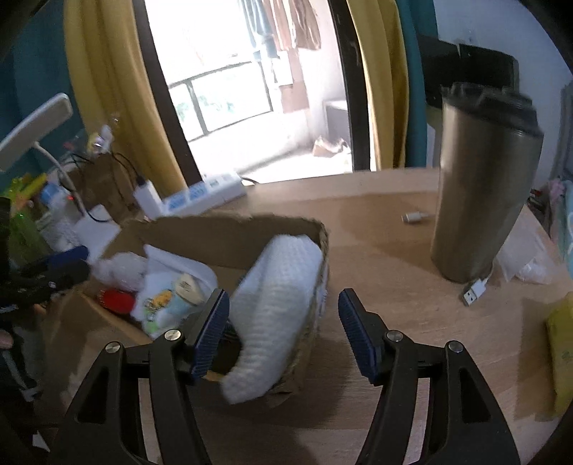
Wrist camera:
Q: What distance separates the surface at (x=282, y=350) from the camera in cm?
A: around 9.7 cm
Q: Who's farther from the camera here, the surface at (x=419, y=139) or the surface at (x=449, y=203)?
A: the surface at (x=419, y=139)
Q: What's the range from the camera to the surface at (x=242, y=171) in cm?
A: around 221.5 cm
Q: Can you estimate how far the surface at (x=449, y=203) is from the surface at (x=419, y=139) in cm?
A: around 83.1 cm
Q: Identify whichever of the surface at (x=157, y=127) and the surface at (x=194, y=298) lies farther from the camera.
A: the surface at (x=157, y=127)
Q: How far away from the viewer does the surface at (x=173, y=393) sit in cm?
A: around 4.6 cm
